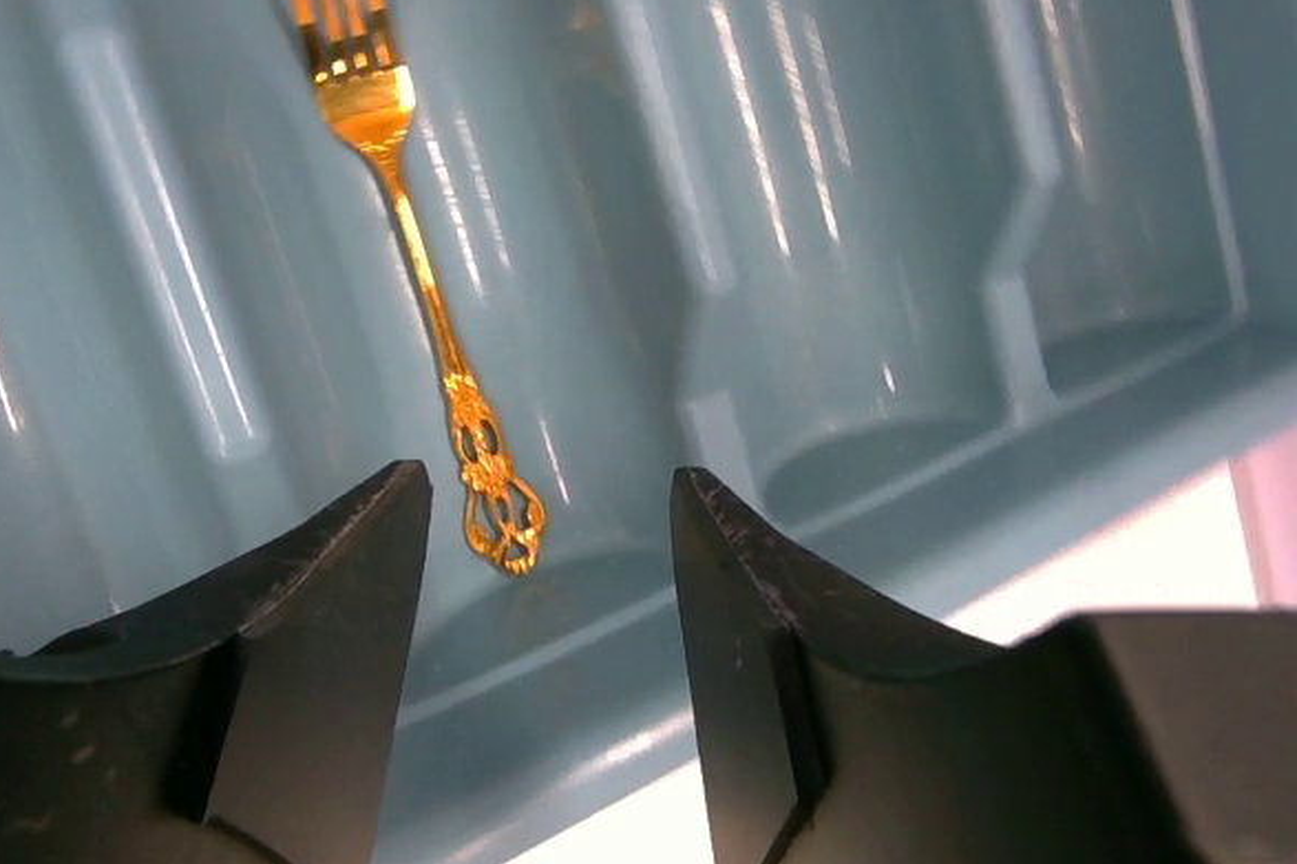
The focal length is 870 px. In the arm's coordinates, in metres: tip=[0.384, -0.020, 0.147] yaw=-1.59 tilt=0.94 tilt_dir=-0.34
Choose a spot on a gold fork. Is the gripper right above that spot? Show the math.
Gold fork: pixel (361, 78)
Where the gripper would land: (402, 433)
Error right in the picture ≈ -0.014 m
Error up in the picture ≈ 0.105 m
Picture right, in the arm's axes = (cos(yaw), sin(yaw)) = (cos(-1.59), sin(-1.59)) = (-0.019, -1.000)
Picture up, in the arm's axes = (-sin(yaw), cos(yaw)) = (1.000, -0.019)
Move = error right × picture right + error up × picture up = -0.014 × (-0.019, -1.000) + 0.105 × (1.000, -0.019) = (0.105, 0.012) m
New position = tip + move = (0.384, -0.020) + (0.105, 0.012) = (0.489, -0.008) m
Distance to move = √(0.105² + 0.012²) = 0.106 m
Lined up (within 0.02 m)? 0.106 ≥ 0.02, so no
